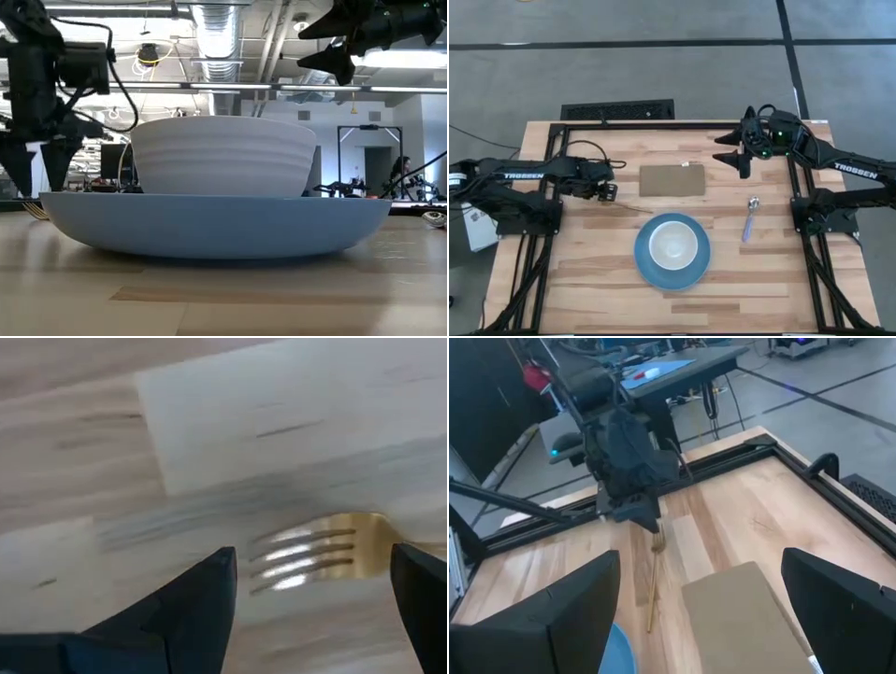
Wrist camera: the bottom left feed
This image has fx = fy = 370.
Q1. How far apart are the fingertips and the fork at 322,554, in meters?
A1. 0.031m.

